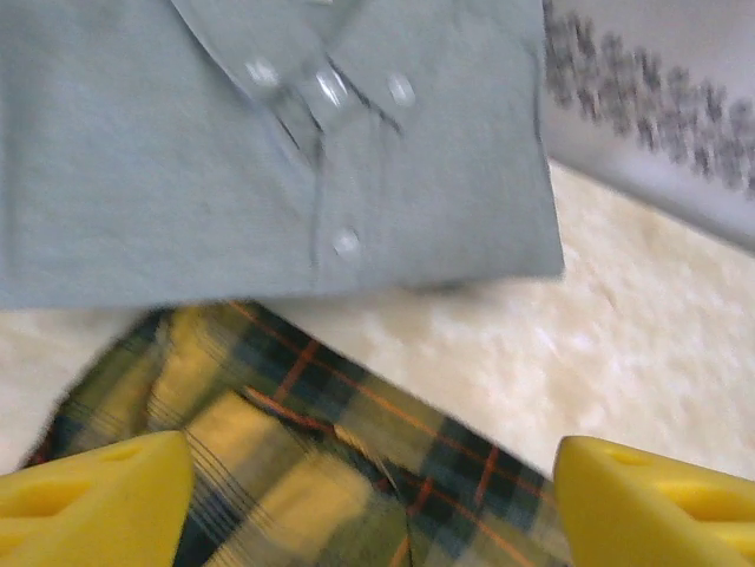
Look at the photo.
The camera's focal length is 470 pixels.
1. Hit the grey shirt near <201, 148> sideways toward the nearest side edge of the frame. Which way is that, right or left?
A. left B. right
A.
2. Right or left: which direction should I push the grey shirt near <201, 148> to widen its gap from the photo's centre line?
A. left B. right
A.
